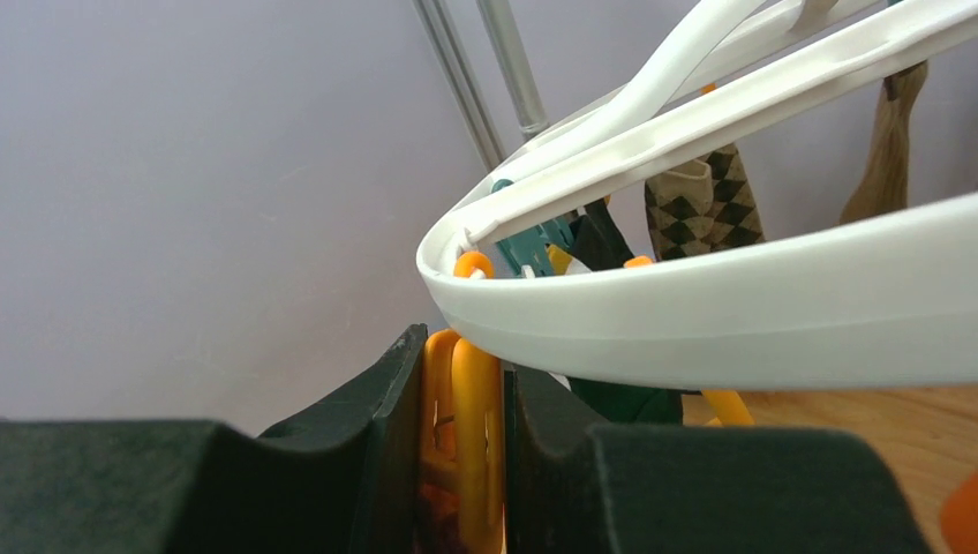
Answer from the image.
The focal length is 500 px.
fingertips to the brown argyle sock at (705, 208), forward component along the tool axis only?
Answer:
20.3 centimeters.
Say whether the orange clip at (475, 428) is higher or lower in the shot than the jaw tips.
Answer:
Lower.
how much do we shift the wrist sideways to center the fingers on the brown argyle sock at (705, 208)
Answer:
17.5 centimeters to the right.
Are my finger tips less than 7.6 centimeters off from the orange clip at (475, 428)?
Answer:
Yes.
